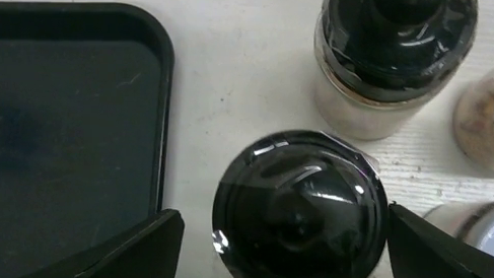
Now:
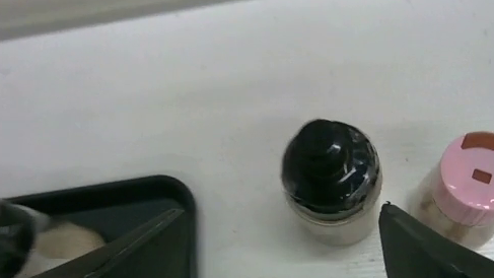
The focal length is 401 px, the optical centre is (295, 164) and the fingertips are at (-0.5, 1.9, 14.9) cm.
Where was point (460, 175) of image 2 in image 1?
out of view
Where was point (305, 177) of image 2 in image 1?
[363, 23]
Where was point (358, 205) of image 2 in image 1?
[434, 84]
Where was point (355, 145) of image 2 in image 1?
out of view
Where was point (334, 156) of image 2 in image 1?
out of view
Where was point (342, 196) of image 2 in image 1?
[412, 66]
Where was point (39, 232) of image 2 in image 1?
out of view
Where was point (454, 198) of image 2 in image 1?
out of view
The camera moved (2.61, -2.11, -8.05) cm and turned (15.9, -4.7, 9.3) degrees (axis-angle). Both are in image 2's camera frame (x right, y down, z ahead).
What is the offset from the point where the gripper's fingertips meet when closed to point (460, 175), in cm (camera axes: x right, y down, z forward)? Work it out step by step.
Same point in image 1: out of view, so can't triangulate
Estimated depth ≈ 21.8 cm
Right of the camera = (x - centre x) * depth / focal length = (460 - 295) * 21.8 / 401 = 9.0 cm
Down from the camera = (y - centre y) * depth / focal length = (175 - 164) * 21.8 / 401 = 0.6 cm
From the fingertips = (right, down, depth) - fingertips = (9.0, 0.6, 21.8) - (-0.5, 1.9, 14.9) = (9.5, -1.3, 6.9) cm
Between the fingers? no
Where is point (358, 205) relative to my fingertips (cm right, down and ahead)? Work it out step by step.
Same point in image 1: (434, 84)
Lens distortion: small
Without the rotation = (434, 84) rotated by (-15.9, 4.7, -9.3) degrees = (462, 171)
Parallax in x = 462 - 358 = 104 px
Pixels from centre = 462 - 295 = 167 px
Depth = (focal length * move right - pixels from centre * move ahead) / parallax = (401 * 2.61 - 167 * (-8.05)) / 104 = (1046.61 - (-1344.35)) / 104 = 2390.96 / 104 = 23.0 cm
Right of the camera = (x - centre x) * depth / focal length = (358 - 295) * 23.0 / 401 = 3.6 cm
Down from the camera = (y - centre y) * depth / focal length = (205 - 164) * 23.0 / 401 = 2.4 cm
From the fingertips = (right, down, depth) - fingertips = (3.6, 2.4, 23.0) - (-0.5, 1.9, 14.9) = (4.1, 0.5, 8.1) cm
Between the fingers? no
